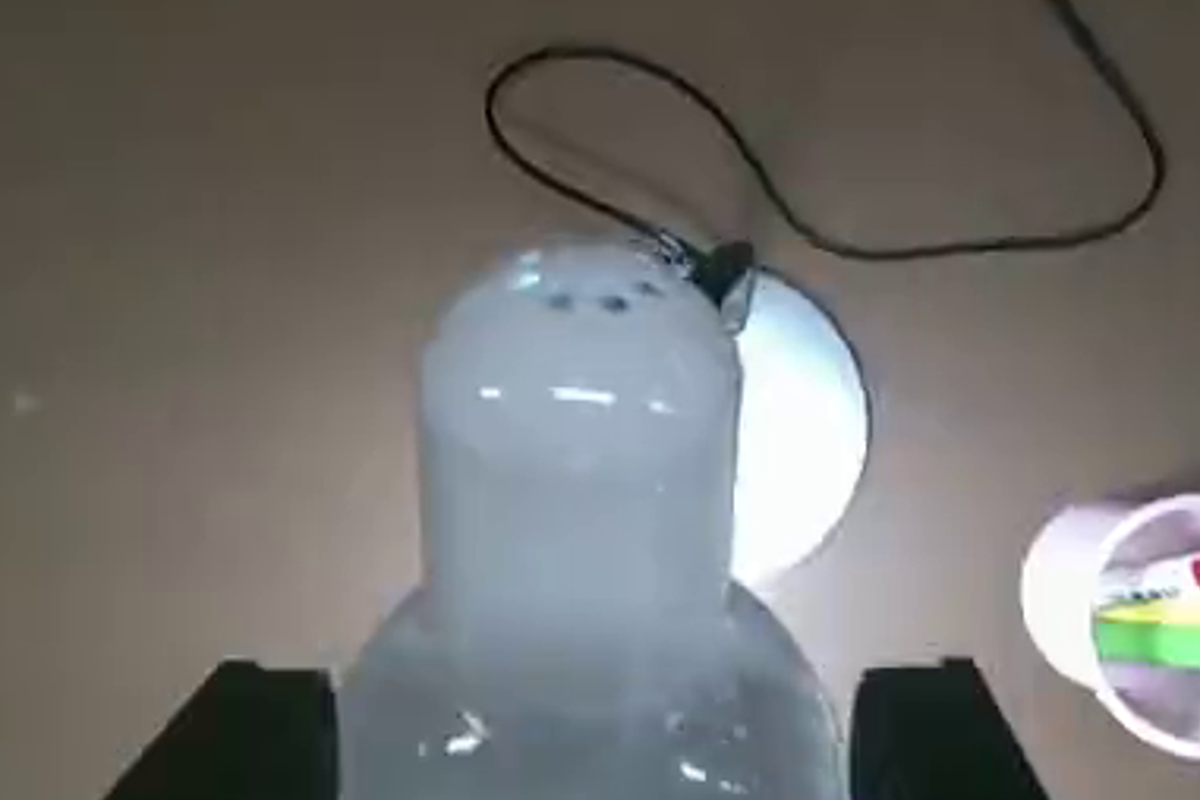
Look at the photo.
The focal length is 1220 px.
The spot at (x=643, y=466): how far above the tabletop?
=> 13.7 in
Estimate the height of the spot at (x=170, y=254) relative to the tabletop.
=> 0.0 in
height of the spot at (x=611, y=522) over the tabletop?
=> 13.6 in
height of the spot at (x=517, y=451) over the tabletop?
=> 13.8 in
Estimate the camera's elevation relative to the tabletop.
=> 20.8 in
